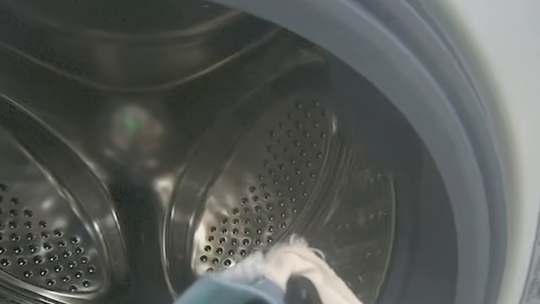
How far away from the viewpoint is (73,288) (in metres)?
0.54

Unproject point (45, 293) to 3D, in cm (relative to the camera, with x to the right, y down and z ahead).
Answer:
(-27.2, 17.0, 53.4)

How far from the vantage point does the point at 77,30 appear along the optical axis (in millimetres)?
430

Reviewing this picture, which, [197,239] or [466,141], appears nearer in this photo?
[466,141]

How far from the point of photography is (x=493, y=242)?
0.639ft

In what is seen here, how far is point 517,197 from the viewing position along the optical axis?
19.3cm

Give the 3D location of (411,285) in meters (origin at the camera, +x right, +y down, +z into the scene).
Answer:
(0.084, 0.079, 0.256)

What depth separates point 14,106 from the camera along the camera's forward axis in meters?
0.45

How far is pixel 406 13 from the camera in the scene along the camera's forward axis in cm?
14.7

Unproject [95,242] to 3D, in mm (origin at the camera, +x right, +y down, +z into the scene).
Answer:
(-204, 105, 524)

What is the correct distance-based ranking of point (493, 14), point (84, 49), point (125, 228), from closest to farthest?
point (493, 14) < point (84, 49) < point (125, 228)

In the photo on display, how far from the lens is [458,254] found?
7.63 inches

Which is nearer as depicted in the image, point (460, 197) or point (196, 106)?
point (460, 197)

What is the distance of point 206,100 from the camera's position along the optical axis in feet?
1.60

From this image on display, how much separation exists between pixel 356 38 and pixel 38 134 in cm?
40.5

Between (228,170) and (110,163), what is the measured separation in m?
0.13

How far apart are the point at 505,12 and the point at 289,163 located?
0.42m

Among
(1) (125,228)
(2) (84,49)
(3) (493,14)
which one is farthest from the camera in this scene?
(1) (125,228)

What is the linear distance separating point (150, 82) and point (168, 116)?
39 millimetres

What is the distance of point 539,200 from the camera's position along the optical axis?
19.7 centimetres

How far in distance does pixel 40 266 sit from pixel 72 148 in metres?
0.16

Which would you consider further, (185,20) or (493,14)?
(185,20)
